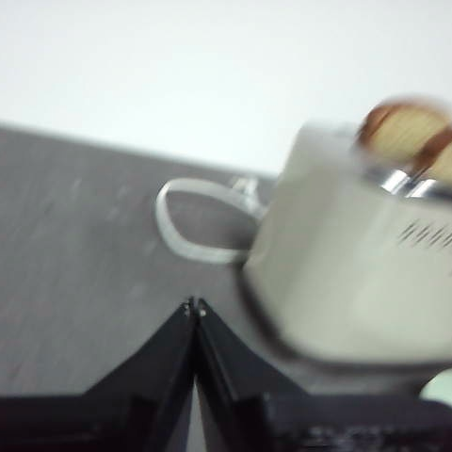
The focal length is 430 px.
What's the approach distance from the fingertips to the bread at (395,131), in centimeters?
29.2 centimeters
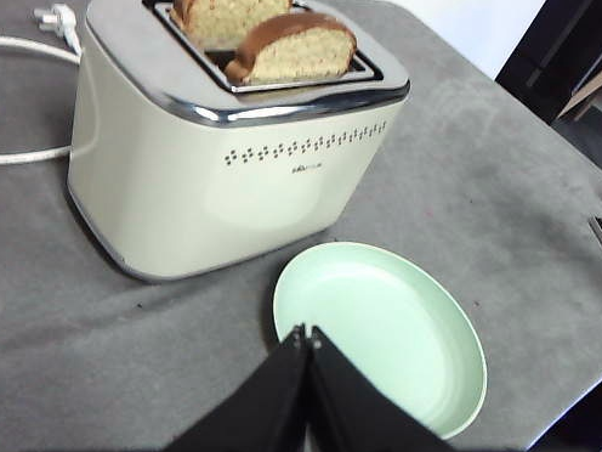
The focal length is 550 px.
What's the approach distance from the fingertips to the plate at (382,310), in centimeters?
34.4 centimeters
